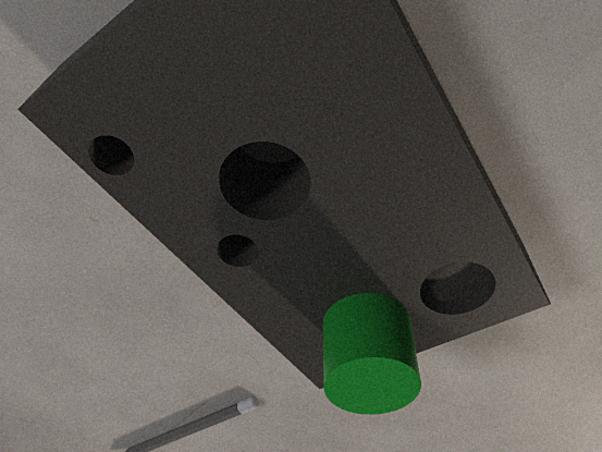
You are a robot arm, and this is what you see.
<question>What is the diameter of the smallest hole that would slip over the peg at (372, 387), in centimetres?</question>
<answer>Approx. 3.9 cm</answer>
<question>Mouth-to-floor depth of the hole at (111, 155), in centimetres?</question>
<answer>Approx. 1.8 cm</answer>
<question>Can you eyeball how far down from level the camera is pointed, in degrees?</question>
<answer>Approx. 52 deg</answer>
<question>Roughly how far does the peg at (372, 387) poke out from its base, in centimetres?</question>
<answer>Approx. 3.5 cm</answer>
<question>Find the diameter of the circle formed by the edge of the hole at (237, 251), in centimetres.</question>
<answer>Approx. 1.7 cm</answer>
